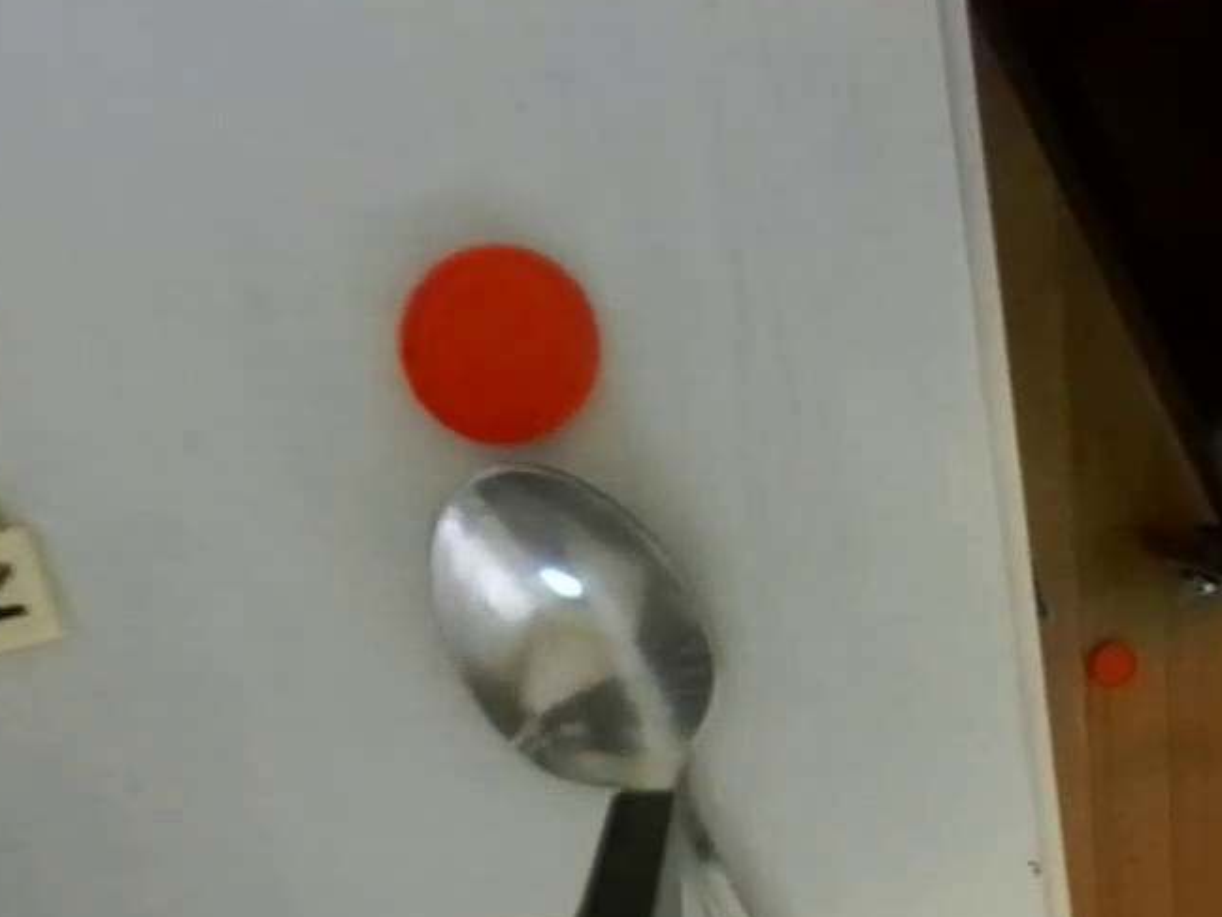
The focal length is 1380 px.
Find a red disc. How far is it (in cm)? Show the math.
Location: (496, 319)
Opposite edges: (400, 345), (598, 345)
Span in pixels = 598 - 400 = 198 px
Physical span ≈ 3.2 cm
Distance from the camera = focal length · physical span / span in pixels = 1380 · 3.2 / 198 = 22.3 cm
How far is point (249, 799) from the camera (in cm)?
24.2
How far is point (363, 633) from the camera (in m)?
0.238
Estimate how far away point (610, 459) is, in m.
0.237
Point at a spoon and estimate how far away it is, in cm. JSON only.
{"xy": [564, 602], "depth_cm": 22.0}
